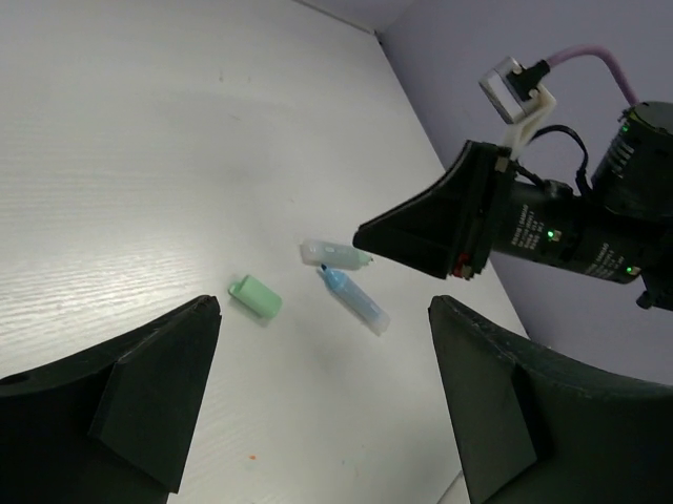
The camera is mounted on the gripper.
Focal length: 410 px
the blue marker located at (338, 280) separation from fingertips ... 11.2 in
